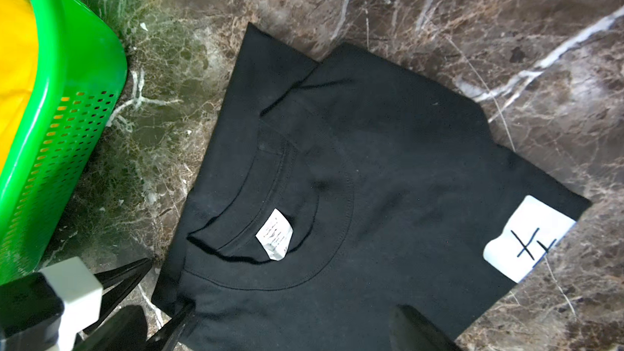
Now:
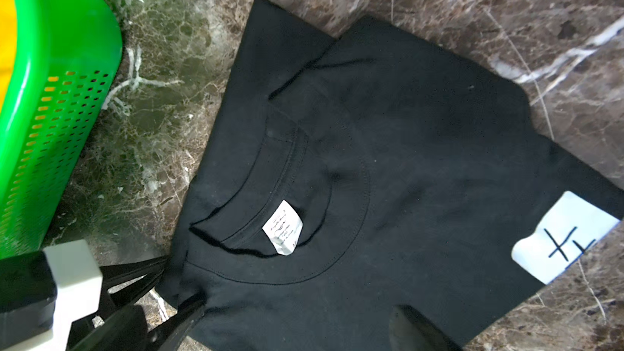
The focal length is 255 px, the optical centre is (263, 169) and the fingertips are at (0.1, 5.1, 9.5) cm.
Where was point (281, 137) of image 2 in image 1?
[272, 150]
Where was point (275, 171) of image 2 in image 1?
[267, 182]
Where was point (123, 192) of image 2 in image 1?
[123, 204]
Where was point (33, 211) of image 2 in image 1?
[37, 223]
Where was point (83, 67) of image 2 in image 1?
[92, 88]
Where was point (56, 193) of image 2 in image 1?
[59, 206]
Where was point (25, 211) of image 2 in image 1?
[29, 223]
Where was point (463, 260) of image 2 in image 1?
[441, 261]
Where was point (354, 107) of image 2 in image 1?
[336, 122]
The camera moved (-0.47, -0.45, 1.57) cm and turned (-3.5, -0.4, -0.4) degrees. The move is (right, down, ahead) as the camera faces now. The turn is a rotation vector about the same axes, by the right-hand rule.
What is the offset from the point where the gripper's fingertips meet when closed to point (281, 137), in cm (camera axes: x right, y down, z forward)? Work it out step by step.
Same point in image 1: (272, 150)
Lens distortion: small
Without the rotation = (272, 150) rotated by (3.5, 0.4, 0.4) degrees = (274, 134)
Disparity in x = 274 - 281 = -7 px, too small to triangulate
Estimated depth ≈ 19.2 cm
Right of the camera ≈ 1.3 cm
Down from the camera ≈ -2.2 cm
From the fingertips = (right, down, depth) - fingertips = (1.3, -2.2, 19.2) - (0.1, 5.1, 9.5) = (1.2, -7.3, 9.7) cm
Would closing now pinch that exact spot? no
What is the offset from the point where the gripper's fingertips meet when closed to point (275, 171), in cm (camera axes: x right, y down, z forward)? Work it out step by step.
Same point in image 1: (267, 182)
Lens distortion: small
Without the rotation = (267, 182) rotated by (3.5, 0.4, 0.4) degrees = (269, 166)
Disparity in x = 269 - 275 = -6 px, too small to triangulate
Estimated depth ≈ 19.9 cm
Right of the camera = (x - centre x) * depth / focal length = (275 - 263) * 19.9 / 255 = 0.9 cm
Down from the camera = (y - centre y) * depth / focal length = (171 - 169) * 19.9 / 255 = 0.2 cm
From the fingertips = (right, down, depth) - fingertips = (0.9, 0.2, 19.9) - (0.1, 5.1, 9.5) = (0.8, -4.9, 10.4) cm
Would closing now pinch that exact spot? no
